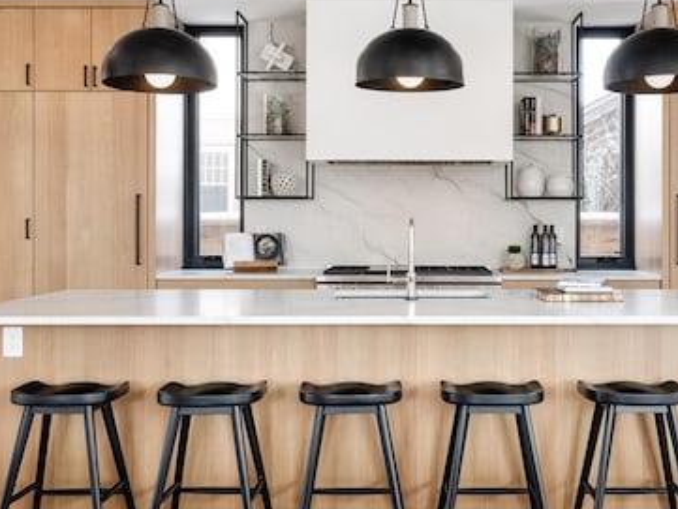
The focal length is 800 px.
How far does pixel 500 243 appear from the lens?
5309mm

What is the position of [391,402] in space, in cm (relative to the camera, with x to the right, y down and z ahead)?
(18, 51, 279)

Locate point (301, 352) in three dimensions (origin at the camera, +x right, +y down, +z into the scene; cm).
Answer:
(-14, 37, 313)

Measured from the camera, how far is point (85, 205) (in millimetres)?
5149

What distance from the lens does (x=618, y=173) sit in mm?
5417

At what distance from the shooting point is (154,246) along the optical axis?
5119mm

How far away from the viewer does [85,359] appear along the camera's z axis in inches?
127

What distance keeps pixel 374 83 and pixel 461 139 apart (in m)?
1.90

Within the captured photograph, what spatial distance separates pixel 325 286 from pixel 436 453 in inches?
70.2

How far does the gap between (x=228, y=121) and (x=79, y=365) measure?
2.71 metres

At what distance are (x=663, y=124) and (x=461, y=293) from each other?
2.32 m

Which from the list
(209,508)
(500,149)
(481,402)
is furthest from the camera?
(500,149)

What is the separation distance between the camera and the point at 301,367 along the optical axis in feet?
10.3

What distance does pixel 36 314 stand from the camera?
9.61ft

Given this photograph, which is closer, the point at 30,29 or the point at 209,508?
the point at 209,508

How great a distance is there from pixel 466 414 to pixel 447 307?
40cm

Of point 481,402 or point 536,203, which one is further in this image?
point 536,203

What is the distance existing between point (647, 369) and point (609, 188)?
8.76 ft

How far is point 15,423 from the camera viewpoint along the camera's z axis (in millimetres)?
3239

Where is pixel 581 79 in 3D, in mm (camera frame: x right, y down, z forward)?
(1657, -1195, 5315)

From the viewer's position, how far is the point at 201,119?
220 inches

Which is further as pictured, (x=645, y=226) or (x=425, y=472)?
(x=645, y=226)

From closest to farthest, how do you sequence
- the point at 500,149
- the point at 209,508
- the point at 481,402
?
the point at 481,402 < the point at 209,508 < the point at 500,149
